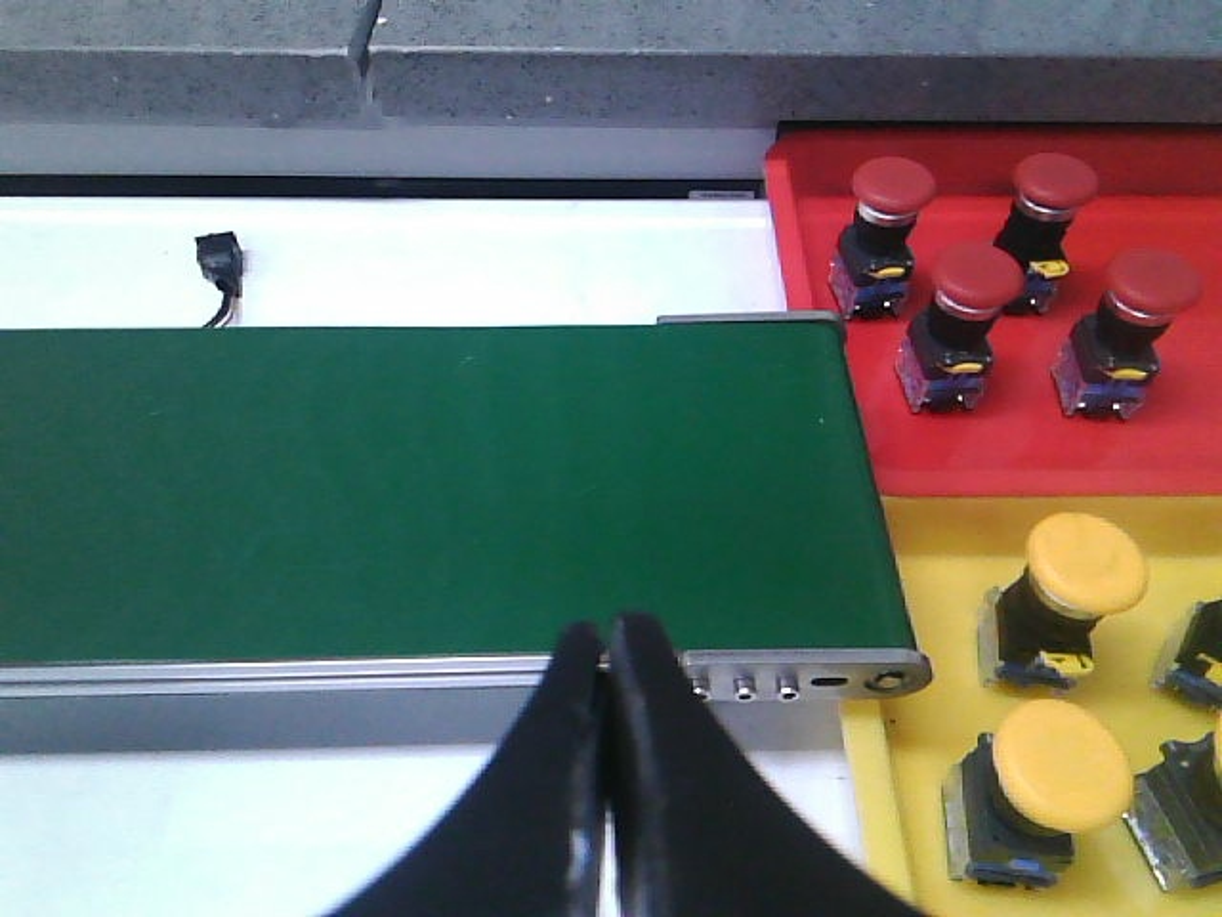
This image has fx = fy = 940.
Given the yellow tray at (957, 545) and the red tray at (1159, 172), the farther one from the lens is the red tray.
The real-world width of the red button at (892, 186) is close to 37 millimetres.
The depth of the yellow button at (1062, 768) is 272 millimetres.
